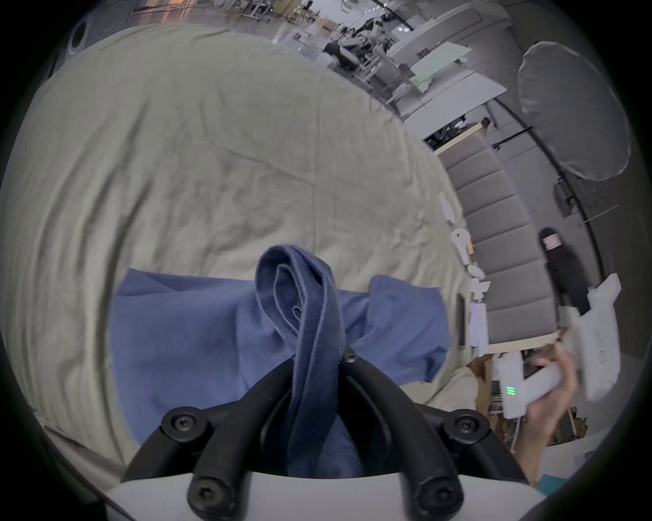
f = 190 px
What's the camera depth reading for the spot at [382, 223] in centimetres?

approx. 32.6 centimeters

Verify: the spot at [380, 97] has smaller depth from the camera than the spot at [394, 280]. Answer yes or no.

no

How far from the spot at [248, 371] is the spot at [199, 112] in centimetres?

approx. 30.7 centimeters

Check whether the distance from the camera to the spot at [448, 212] is below 40 centimeters. Answer yes or no.

no

what is distance between the spot at [380, 97] and the spot at [382, 223]
Give it in centimetres.

approx. 397.0 centimeters

